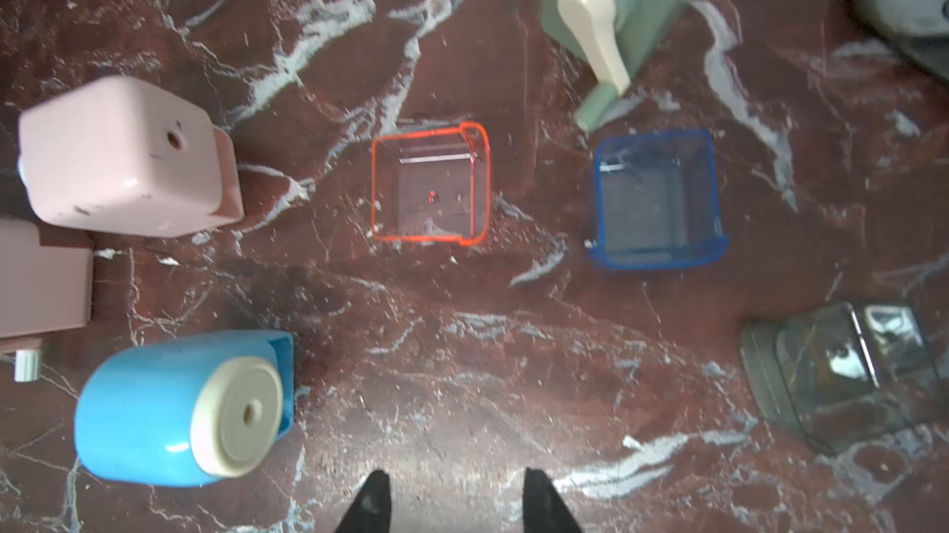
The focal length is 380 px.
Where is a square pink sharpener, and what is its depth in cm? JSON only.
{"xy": [125, 158], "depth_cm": 16.4}
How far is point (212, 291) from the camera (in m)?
0.246
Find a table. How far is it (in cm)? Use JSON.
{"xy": [450, 350], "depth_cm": 21.8}
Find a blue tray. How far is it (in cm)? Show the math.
Location: (656, 200)
Opposite edges: (594, 205), (717, 196)
Apparent size = sqrt((717 - 594)^2 + (205 - 196)^2) = 123 px
Physical size ≈ 6.1 cm
Distance = focal length * physical size / apparent size = 380 * 6.1 / 123 = 18.8 cm
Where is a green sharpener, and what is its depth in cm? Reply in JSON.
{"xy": [612, 8], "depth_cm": 14.4}
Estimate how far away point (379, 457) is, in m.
0.225
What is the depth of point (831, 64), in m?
0.187
